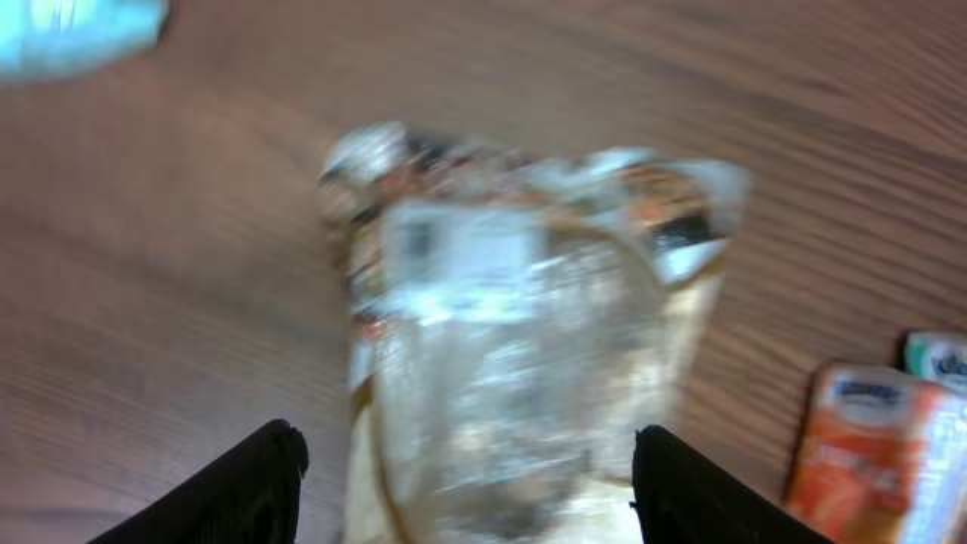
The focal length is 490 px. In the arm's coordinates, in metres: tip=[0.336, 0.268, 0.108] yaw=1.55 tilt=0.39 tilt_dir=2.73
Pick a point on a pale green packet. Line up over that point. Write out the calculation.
Pale green packet: pixel (934, 349)
Where the gripper would land: (438, 334)
Offset right in the picture ≈ 0.227 m
Offset up in the picture ≈ -0.009 m
Picture right, in the arm's axes = (cos(yaw), sin(yaw)) = (cos(1.55), sin(1.55)) = (0.021, 1.000)
Picture up, in the arm's axes = (-sin(yaw), cos(yaw)) = (-1.000, 0.021)
Move = offset right · picture right + offset up · picture up = 0.227 · (0.021, 1.000) + (-0.009) · (-1.000, 0.021) = (0.014, 0.227) m
Goal = tip + move = (0.336, 0.268) + (0.014, 0.227) = (0.350, 0.495) m
Length of the move = √(0.014² + 0.227²) = 0.227 m
Lined up before the move (within 0.02 m)? 0.227 ≥ 0.02, so no
